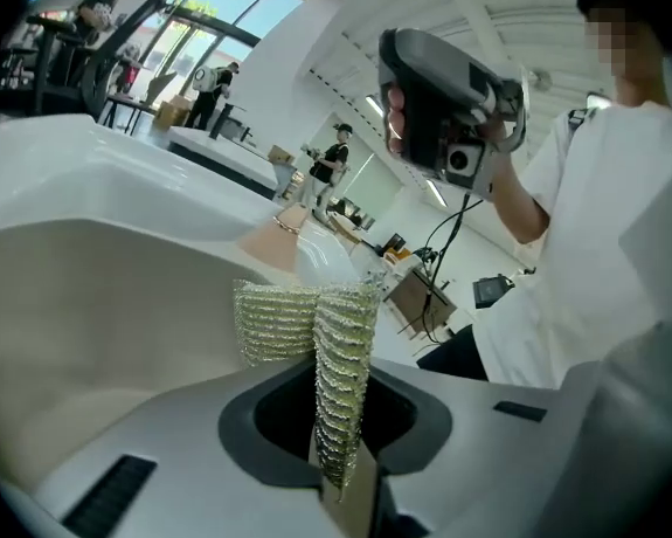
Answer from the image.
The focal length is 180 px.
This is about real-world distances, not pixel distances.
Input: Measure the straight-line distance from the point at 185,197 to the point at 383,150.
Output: 588.0 centimetres
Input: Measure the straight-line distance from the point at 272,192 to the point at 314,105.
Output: 439.0 centimetres
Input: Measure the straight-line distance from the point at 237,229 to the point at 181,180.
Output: 9.1 centimetres
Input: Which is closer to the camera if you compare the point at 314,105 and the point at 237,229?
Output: The point at 237,229
